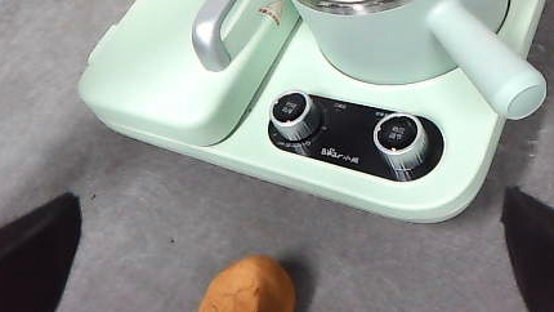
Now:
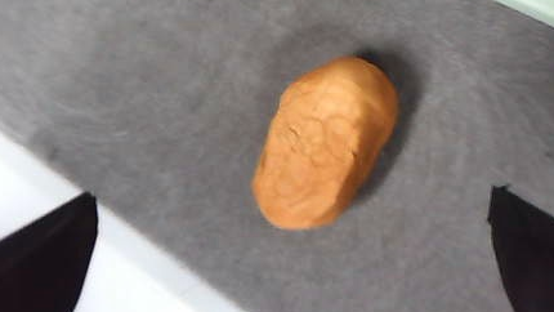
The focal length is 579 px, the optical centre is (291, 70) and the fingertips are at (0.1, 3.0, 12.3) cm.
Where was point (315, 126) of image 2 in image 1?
[228, 299]
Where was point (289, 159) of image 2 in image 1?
out of view
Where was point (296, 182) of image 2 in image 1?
out of view
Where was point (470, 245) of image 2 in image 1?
out of view
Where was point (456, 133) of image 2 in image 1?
out of view
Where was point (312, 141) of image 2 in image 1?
[226, 311]
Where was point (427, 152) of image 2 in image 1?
out of view
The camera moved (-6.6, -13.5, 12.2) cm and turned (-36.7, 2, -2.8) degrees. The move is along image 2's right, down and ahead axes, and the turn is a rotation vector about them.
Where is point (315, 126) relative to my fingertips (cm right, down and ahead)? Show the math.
Match in image 1: (228, 299)
Lens distortion: small
Corrected for the turn = (228, 299) rotated by (36.7, -2, 2.8) degrees = (208, -90)
Shift in y = -90 - 126 = -216 px
Pixels from centre = -90 - 70 = -160 px
Depth = (focal length * move down - pixels from centre * move ahead) / shift = (579 * (-13.5) - (-160) * 12.2) / (-216) = (-7816.5 - (-1952)) / (-216) = -5864.5 / (-216) = 27.2 cm
Right of the camera = (x - centre x) * depth / focal length = (315 - 291) * 27.2 / 579 = 1.1 cm
Down from the camera = (y - centre y) * depth / focal length = (126 - 70) * 27.2 / 579 = 2.6 cm
Offset = (right, down, depth) - fingertips = (1.1, 2.6, 27.2) - (0.1, 3.0, 12.3) = (1.0, -0.4, 14.9) cm
If I closed now, would that point be between the fingertips? no
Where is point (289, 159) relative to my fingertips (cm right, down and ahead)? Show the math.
Match in image 1: out of view, so can't triangulate
Depth ≈ 27.1 cm
Right of the camera = (x - centre x) * depth / focal length = (289 - 291) * 27.1 / 579 = -0.1 cm
Down from the camera = (y - centre y) * depth / focal length = (159 - 70) * 27.1 / 579 = 4.2 cm
Offset = (right, down, depth) - fingertips = (-0.1, 4.2, 27.1) - (0.1, 3.0, 12.3) = (-0.2, 1.2, 14.8) cm
If I closed now, would that point be between the fingertips? no
